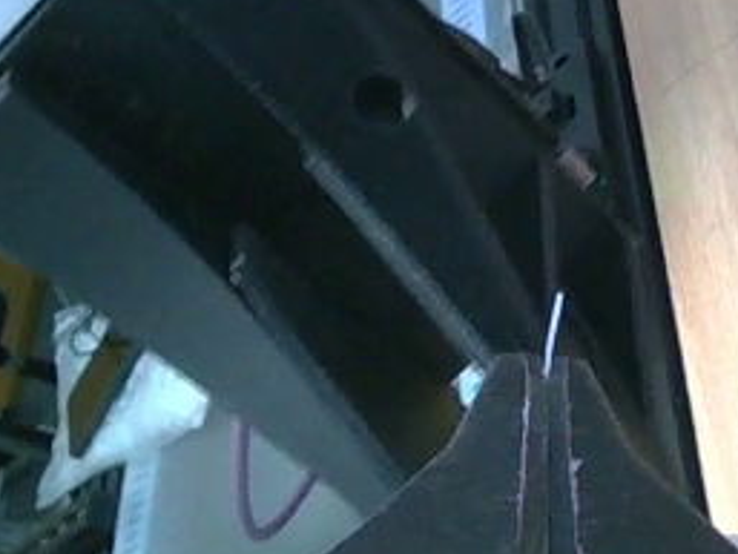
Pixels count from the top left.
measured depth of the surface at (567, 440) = 10.8 cm
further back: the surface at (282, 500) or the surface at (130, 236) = the surface at (282, 500)
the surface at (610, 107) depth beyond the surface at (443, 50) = 36.9 cm
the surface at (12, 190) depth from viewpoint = 18.4 cm
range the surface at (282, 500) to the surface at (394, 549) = 63.5 cm
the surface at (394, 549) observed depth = 8.4 cm
